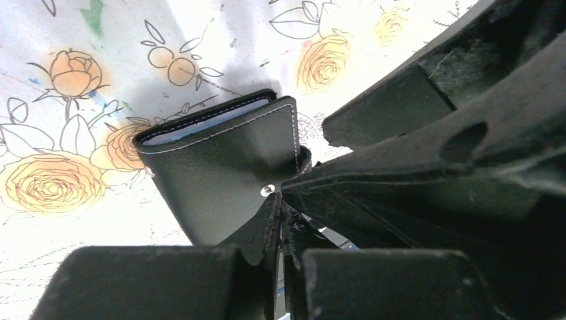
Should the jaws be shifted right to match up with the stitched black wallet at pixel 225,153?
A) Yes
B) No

B

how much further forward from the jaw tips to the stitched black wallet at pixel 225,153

1.1 centimetres

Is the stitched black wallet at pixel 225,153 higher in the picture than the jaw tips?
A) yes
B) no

A

